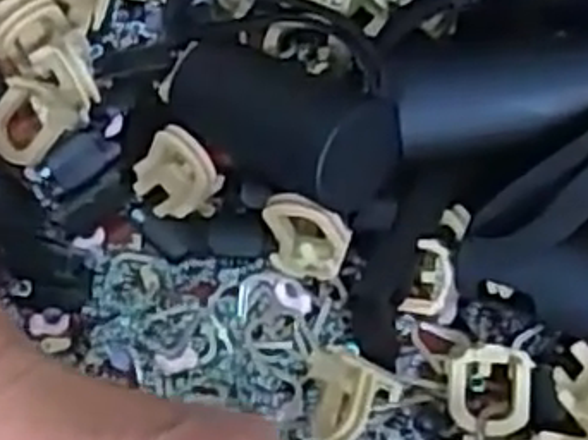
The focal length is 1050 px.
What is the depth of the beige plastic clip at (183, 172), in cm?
30.5
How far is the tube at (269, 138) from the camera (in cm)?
29.0
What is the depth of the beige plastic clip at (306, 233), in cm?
29.3
